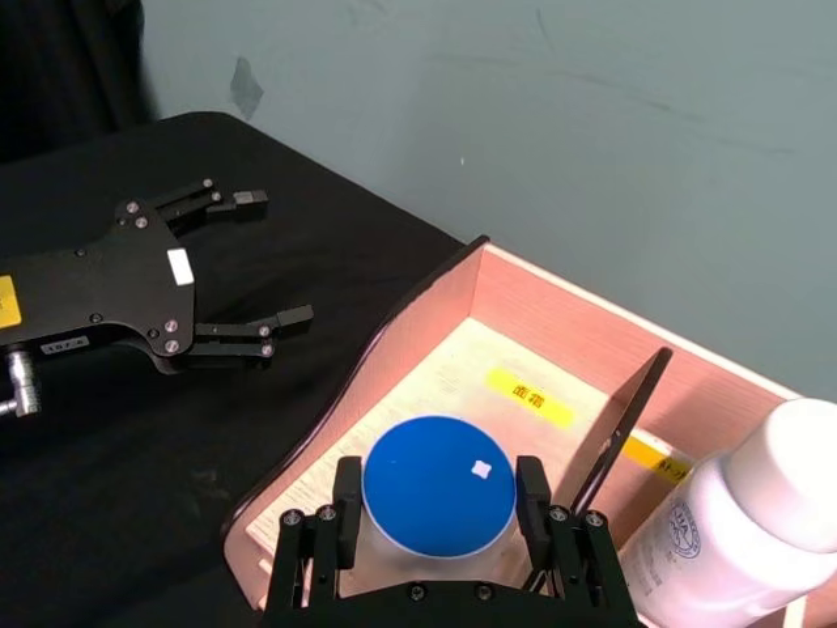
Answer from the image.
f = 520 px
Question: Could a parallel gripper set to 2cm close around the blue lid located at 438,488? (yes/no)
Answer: No

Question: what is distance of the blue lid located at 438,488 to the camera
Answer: 15.7cm

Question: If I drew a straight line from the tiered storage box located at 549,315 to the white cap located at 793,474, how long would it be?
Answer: 15.3cm

